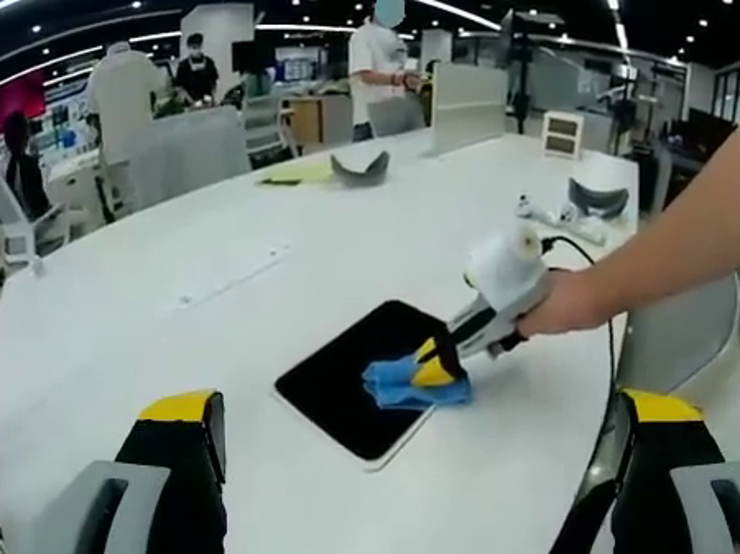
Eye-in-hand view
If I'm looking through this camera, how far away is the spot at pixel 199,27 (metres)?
roughly 4.12 metres
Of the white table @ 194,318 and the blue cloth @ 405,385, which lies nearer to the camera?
the blue cloth
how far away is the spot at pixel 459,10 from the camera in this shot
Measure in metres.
roughly 4.54 metres
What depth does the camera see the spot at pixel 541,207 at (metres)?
roughly 0.75 metres
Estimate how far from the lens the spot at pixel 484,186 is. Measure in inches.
roughly 38 inches
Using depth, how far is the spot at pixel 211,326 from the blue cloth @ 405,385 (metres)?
roughly 0.30 metres
